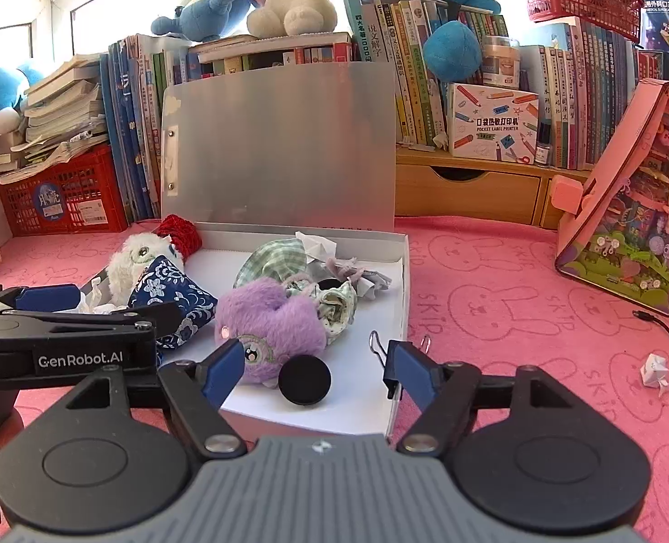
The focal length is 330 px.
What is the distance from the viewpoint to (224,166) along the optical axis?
416mm

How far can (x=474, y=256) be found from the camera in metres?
0.371

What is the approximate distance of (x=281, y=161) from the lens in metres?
0.407

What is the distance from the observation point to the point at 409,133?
1.475 ft

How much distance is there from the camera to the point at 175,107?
39.7 centimetres

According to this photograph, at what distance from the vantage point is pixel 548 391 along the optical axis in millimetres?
73

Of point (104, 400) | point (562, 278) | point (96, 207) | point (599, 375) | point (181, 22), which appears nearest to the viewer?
point (104, 400)

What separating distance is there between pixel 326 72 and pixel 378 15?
0.127 metres

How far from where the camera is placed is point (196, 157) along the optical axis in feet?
1.361

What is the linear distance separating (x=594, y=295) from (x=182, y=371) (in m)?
0.396

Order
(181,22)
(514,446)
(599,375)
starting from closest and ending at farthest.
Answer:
1. (514,446)
2. (599,375)
3. (181,22)

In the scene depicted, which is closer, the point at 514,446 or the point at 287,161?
the point at 514,446

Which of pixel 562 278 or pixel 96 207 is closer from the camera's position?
pixel 562 278

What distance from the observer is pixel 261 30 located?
38.1 centimetres

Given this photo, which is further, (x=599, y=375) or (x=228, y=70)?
(x=228, y=70)

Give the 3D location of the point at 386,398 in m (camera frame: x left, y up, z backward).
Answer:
(-0.035, -0.084, -0.212)

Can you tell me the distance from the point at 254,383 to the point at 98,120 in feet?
1.456

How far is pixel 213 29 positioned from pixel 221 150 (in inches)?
8.11

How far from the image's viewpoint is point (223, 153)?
1.351ft

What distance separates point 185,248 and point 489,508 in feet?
1.239

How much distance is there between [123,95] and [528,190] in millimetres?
591

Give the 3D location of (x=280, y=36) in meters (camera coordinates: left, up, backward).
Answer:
(0.073, 0.329, -0.386)

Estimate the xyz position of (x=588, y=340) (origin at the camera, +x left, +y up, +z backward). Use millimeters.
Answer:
(-237, -65, -245)
